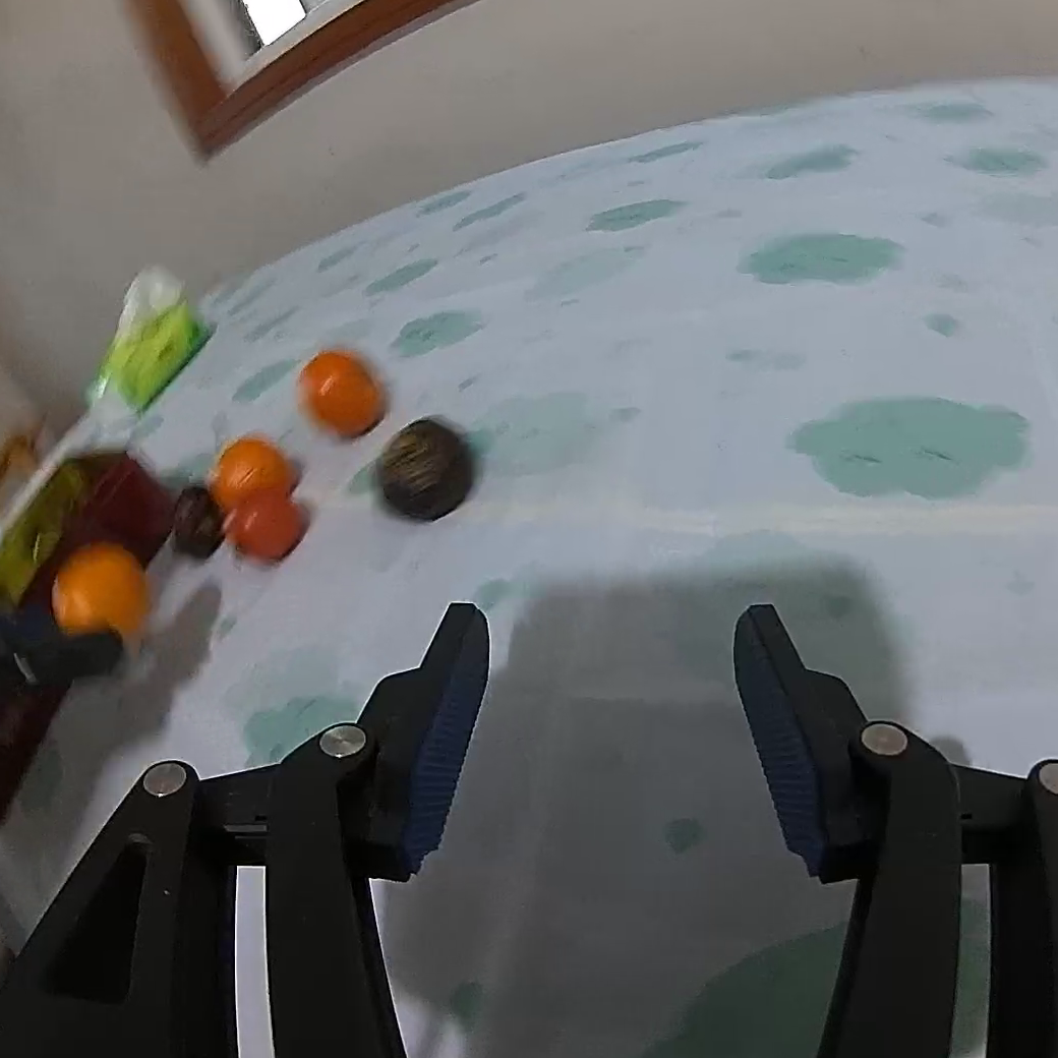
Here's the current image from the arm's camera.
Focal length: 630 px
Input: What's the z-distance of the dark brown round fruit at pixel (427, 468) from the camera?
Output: 20.6 cm
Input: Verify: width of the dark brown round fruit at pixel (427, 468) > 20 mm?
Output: yes
